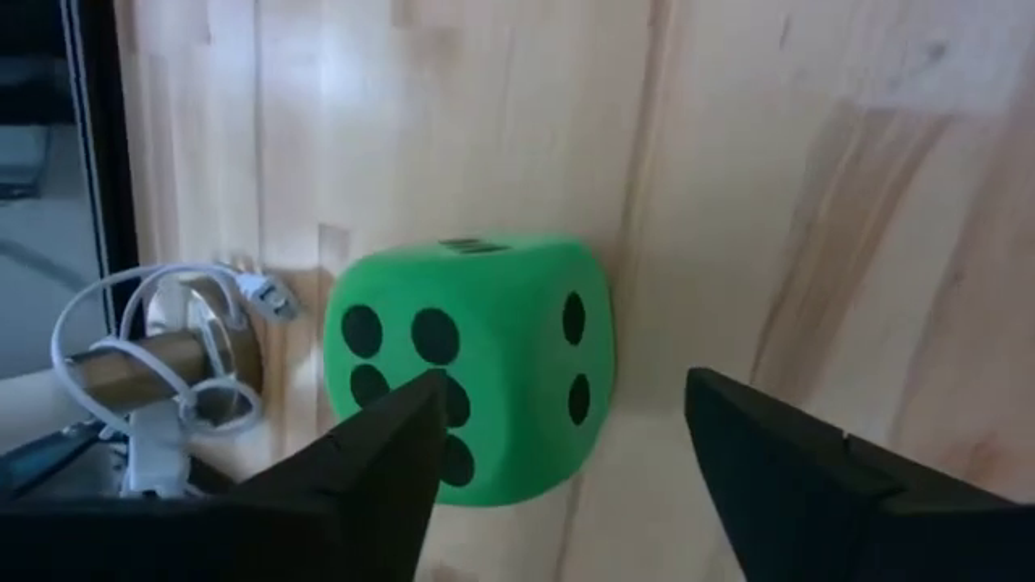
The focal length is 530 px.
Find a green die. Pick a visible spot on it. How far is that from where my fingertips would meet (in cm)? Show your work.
Where the fingertips would meet: at (570, 387), depth ~ 11.0 cm
Green die: at (487, 309), depth ~ 14.4 cm
Forward = object depth - fingertip depth = 14.4 - 11.0 = 3.4 cm
Right of the fingertips ~ -2.0 cm
Down from the fingertips ~ -1.5 cm
Total distance = sqrt(forward**2 + right**2 + down**2) = sqrt(3.4**2 + (-2.0)**2 + (-1.5)**2) = 4.2 cm
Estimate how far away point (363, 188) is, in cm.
25.7
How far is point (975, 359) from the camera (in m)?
0.155
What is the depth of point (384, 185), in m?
0.250
